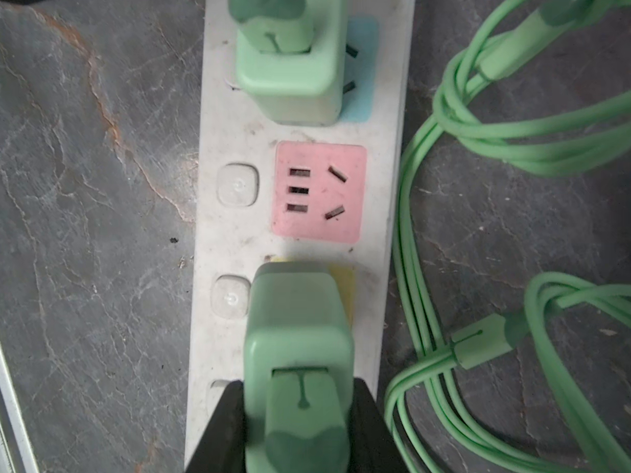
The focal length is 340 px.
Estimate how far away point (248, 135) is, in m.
0.13
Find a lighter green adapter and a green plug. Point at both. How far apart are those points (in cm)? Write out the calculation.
Lighter green adapter: pixel (298, 332), depth ≈ 7.7 cm
Green plug: pixel (277, 10), depth ≈ 6.0 cm
Offset in the image plane ≈ 5.8 cm
Depth offset = 7.7 − 6.0 = 1.7 cm
Straight-line distance = √(offset in the image plane² + depth offset²) = √(5.8² + 1.7²) = 6.0 cm
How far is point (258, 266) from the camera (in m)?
0.14
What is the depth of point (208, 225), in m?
0.14
